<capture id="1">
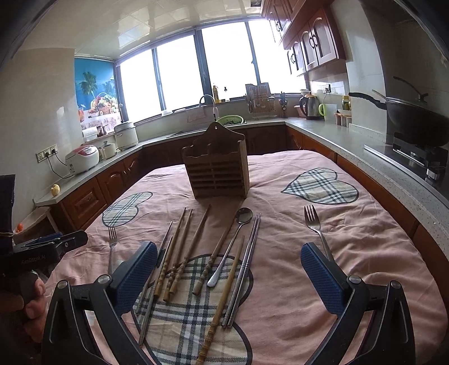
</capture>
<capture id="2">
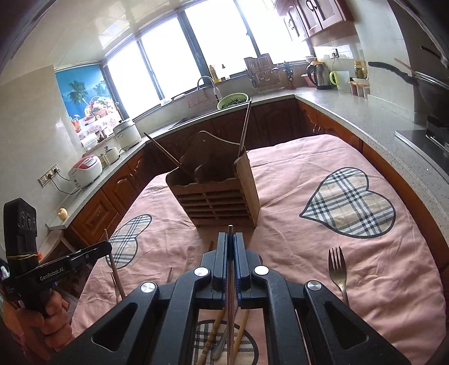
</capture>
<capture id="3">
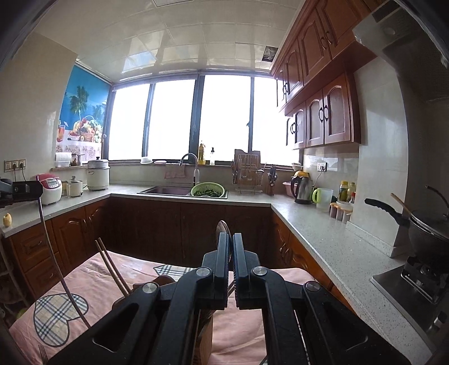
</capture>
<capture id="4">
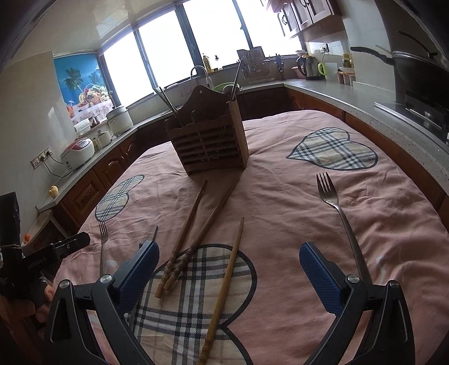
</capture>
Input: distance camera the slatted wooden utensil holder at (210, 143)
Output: 0.312 m.
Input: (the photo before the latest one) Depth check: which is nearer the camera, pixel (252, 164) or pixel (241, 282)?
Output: Pixel (241, 282).
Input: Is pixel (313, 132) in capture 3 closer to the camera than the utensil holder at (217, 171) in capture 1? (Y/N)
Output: N.
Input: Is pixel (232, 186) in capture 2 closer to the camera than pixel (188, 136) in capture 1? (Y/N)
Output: Y.
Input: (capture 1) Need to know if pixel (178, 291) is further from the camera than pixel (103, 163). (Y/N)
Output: N.
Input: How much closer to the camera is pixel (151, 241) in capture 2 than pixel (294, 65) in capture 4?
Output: 0.931 m.
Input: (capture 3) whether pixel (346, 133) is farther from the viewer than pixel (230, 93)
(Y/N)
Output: N.
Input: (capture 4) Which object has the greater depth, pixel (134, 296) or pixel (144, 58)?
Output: Pixel (144, 58).
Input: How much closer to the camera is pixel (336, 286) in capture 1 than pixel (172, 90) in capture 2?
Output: 1.646 m.
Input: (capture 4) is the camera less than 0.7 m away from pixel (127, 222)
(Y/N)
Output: Y.
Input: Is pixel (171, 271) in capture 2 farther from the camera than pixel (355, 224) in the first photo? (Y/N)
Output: Y.
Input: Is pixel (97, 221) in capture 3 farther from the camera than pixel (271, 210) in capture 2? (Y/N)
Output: Y.
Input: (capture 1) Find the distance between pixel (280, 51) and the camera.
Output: 1.485 m.
